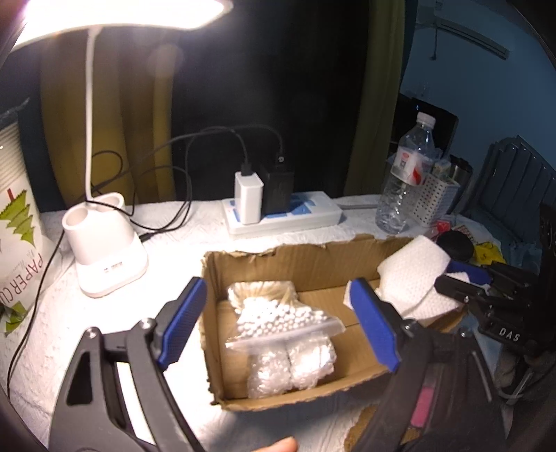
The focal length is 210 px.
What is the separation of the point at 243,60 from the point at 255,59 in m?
0.039

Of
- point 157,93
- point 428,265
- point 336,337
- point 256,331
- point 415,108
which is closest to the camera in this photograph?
point 256,331

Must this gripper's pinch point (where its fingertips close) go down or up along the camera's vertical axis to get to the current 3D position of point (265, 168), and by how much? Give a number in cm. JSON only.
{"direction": "up", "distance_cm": 10.9}

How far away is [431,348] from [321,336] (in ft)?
0.346

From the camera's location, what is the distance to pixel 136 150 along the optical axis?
1.151 ft

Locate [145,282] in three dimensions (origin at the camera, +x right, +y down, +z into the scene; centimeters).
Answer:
(-15.1, 6.7, 20.6)

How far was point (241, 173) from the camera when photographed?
0.271 metres

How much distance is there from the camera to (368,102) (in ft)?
2.368

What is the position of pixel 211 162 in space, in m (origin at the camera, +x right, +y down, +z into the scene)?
(-0.215, -0.207, 0.664)

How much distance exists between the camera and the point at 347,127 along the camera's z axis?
85.4cm

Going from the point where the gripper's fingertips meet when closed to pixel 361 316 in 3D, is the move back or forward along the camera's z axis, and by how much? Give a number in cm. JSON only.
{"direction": "back", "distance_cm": 3.5}

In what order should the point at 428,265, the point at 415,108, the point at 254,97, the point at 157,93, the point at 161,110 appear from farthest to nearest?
the point at 415,108
the point at 254,97
the point at 161,110
the point at 157,93
the point at 428,265

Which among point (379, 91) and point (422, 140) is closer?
point (422, 140)

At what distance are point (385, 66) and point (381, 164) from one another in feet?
1.663

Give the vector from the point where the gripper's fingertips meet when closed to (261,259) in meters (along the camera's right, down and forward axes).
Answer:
(-0.013, -0.003, 0.063)

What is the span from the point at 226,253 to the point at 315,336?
102mm

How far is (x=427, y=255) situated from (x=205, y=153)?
65.5 centimetres

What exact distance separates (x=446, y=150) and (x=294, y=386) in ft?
6.157

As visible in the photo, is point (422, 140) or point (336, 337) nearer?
point (336, 337)

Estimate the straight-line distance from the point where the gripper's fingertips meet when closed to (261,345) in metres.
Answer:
0.050

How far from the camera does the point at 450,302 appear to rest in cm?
14.7

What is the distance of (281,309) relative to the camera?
5.88 inches

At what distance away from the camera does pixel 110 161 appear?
28.7cm

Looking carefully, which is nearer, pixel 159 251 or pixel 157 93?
pixel 159 251

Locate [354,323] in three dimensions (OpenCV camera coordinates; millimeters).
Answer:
(87, 108, 205)

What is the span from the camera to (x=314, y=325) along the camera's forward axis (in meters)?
0.147

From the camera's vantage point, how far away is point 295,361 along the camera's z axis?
0.136 m
